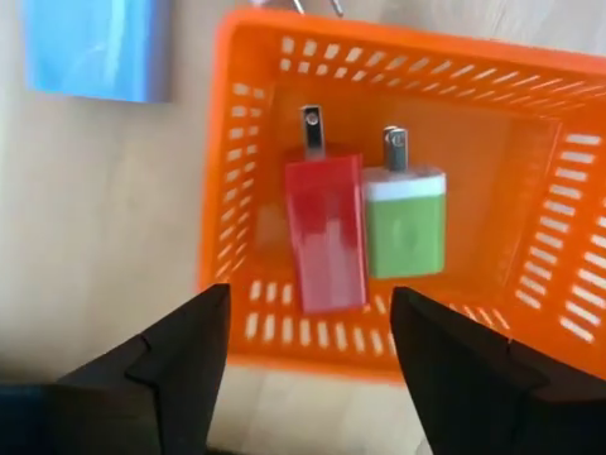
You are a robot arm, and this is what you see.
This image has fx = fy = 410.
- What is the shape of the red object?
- Rectangular block
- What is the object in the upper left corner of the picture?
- It is a blurry blue object with a roughly rectangular outline.
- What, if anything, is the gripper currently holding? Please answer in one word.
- Nothing
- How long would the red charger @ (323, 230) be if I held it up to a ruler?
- 6.0 cm
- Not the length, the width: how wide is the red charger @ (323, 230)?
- 2.6 cm
